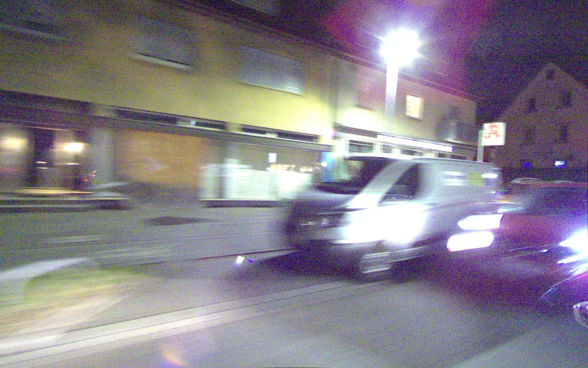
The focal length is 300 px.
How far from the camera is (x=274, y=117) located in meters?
13.0

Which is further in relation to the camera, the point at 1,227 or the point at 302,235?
the point at 1,227

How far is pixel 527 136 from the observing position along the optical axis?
30177mm

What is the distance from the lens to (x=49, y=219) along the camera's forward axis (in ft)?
24.9

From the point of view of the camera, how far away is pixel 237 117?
12060 mm

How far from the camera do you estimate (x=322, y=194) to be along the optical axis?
480cm

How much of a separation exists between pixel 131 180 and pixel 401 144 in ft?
44.8

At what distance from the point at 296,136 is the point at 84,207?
32.1 feet

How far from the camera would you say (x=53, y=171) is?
37.7ft

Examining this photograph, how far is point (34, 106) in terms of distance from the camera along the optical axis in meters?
9.08

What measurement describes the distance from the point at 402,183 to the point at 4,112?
33.8ft

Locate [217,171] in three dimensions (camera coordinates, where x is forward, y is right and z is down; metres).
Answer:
(12.18, -3.16, -0.55)

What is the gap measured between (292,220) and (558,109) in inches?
1351

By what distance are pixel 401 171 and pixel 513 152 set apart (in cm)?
3263

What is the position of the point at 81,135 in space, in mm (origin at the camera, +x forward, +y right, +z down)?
(14521, -10369, -2351)

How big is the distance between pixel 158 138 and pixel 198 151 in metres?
1.35

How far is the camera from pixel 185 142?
34.5 ft

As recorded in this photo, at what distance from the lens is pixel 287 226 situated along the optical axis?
4.97 meters

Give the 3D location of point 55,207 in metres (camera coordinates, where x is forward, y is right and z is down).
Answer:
(8.55, -6.82, 0.58)

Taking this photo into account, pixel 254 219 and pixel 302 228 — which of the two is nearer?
pixel 302 228

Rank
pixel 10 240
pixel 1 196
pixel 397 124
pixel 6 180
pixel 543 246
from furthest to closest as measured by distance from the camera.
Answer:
1. pixel 397 124
2. pixel 6 180
3. pixel 1 196
4. pixel 10 240
5. pixel 543 246

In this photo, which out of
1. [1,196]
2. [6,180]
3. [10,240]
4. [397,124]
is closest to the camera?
[10,240]

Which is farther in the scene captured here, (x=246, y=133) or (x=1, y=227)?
(x=246, y=133)
